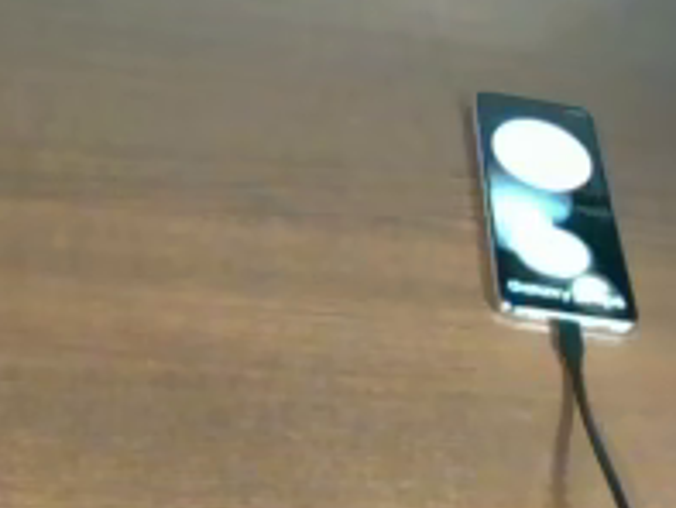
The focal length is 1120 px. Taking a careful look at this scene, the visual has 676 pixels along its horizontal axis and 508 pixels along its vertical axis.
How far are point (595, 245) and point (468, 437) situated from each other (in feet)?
0.496

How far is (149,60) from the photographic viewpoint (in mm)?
617

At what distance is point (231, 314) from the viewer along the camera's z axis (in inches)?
19.88

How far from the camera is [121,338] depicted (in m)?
0.481

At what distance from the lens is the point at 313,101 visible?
62.5 centimetres

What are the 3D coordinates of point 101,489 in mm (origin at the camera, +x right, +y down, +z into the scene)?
(-93, 92, 428)

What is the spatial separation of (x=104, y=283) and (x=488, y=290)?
18.7cm

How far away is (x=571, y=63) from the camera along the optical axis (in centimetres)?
70.9

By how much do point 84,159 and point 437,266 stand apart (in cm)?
18.3

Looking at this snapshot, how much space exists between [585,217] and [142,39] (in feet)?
0.862

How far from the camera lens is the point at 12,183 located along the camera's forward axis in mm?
528

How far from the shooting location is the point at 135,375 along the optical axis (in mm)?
468

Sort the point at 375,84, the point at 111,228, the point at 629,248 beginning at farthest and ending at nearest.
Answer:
the point at 375,84 → the point at 629,248 → the point at 111,228

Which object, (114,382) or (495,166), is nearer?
(114,382)

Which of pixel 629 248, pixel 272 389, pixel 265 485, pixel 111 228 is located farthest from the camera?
pixel 629 248

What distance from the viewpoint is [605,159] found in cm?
64.6

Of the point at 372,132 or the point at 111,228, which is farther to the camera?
the point at 372,132

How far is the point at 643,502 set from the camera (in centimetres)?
48.5

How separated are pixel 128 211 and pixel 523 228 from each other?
20.2 centimetres

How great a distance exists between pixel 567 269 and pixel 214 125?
197mm

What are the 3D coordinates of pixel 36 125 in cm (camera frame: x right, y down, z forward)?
(-15.4, -6.5, 56.0)

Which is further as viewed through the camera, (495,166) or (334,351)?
(495,166)

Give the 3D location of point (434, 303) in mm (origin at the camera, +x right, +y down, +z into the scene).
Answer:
(45, 24, 538)
